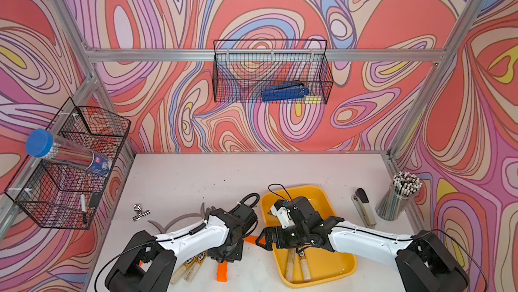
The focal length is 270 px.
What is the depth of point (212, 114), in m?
1.12
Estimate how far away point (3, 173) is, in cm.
62.2
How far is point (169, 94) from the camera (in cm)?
104.7
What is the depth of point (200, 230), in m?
0.57
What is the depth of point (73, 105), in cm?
82.0
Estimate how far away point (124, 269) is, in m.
0.48
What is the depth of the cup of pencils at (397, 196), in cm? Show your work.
Real span ~ 20.2 cm
Edges: (380, 218), (414, 173)
Span in pixels = sqrt((414 - 380)**2 + (218 - 173)**2) = 56 px
Depth = focal length * real span / span in pixels = 270 * 20.2 / 56 = 97.4 cm
